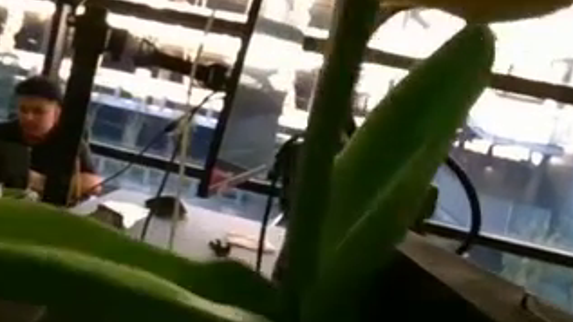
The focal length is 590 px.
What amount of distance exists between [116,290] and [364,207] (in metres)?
0.041

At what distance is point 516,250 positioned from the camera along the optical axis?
3.390 meters

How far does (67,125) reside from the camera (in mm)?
988

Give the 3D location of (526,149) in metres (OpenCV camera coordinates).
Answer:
(1.240, -0.067, 3.341)

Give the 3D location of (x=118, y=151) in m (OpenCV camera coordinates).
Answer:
(-0.885, -0.051, 2.986)

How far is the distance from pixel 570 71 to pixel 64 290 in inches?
138.69

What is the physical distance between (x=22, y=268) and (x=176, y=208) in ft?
4.003

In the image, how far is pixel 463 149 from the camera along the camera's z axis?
3324mm

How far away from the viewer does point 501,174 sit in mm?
3351

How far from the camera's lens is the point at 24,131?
2.379 meters

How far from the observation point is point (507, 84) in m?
3.296

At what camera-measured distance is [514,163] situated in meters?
3.347

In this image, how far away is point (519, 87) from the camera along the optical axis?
3.299m

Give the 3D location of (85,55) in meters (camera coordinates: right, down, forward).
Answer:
(-0.346, -0.183, 0.964)

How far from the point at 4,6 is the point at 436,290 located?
347.1cm

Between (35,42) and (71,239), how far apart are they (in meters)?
3.350

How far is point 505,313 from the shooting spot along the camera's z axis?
75 mm

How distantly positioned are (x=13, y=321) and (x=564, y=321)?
0.207ft
